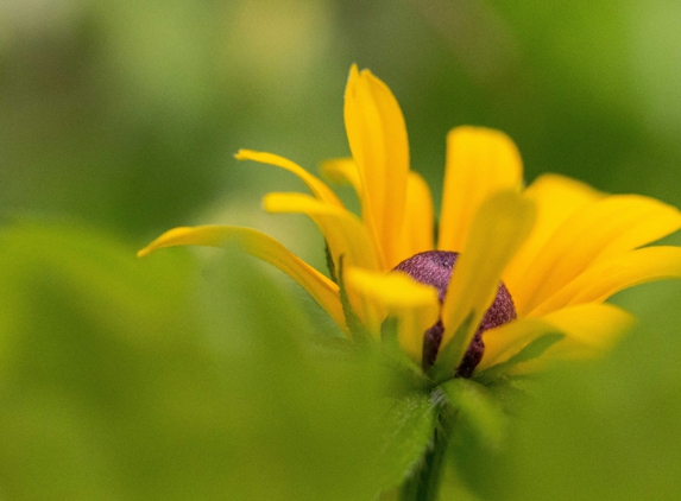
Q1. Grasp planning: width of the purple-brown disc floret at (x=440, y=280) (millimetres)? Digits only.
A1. 16

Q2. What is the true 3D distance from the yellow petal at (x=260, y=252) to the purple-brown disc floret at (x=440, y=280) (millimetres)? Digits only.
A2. 30

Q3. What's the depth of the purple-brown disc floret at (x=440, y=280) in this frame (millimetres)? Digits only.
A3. 148

